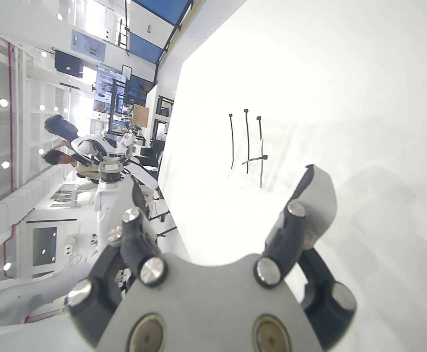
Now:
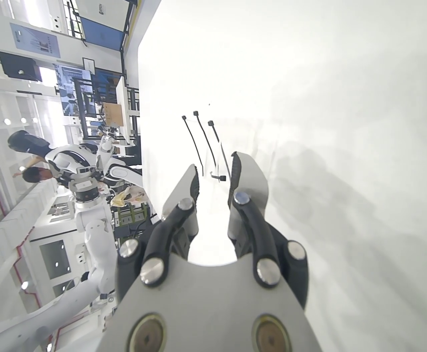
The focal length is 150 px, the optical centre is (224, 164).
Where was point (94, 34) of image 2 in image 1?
[137, 47]
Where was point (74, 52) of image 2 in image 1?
[117, 59]
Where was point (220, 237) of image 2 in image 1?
[241, 222]
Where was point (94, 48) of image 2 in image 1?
[134, 59]
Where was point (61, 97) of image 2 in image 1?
[95, 94]
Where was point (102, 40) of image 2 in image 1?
[143, 53]
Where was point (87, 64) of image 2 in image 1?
[125, 70]
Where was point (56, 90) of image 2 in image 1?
[93, 88]
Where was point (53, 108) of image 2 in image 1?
[84, 103]
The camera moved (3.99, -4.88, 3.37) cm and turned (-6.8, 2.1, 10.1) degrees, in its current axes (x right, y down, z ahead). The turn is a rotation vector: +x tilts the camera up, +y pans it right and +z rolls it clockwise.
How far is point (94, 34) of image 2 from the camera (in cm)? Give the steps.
Match in image 1: (137, 47)
Lens distortion: small
Corrected for the turn = (137, 47) rotated by (6.8, -2.1, -10.1) degrees = (96, 32)
Parallax in x = 96 - 94 = 2 px, too small to triangulate
Depth by eye ≈ 339.3 cm
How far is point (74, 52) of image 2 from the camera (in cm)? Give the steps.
Match in image 1: (117, 59)
Lens distortion: small
Corrected for the turn = (117, 59) rotated by (6.8, -2.1, -10.1) degrees = (77, 51)
Parallax in x = 77 - 74 = 3 px, too small to triangulate
Depth by eye ≈ 358.8 cm
